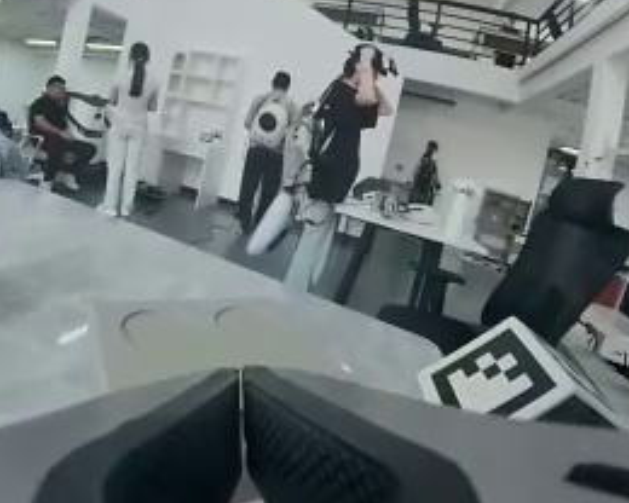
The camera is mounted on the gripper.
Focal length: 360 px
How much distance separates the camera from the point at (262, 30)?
Depth: 378.6cm.

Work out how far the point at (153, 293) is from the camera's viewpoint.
Its depth is about 52.5cm.

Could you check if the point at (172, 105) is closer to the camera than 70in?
no

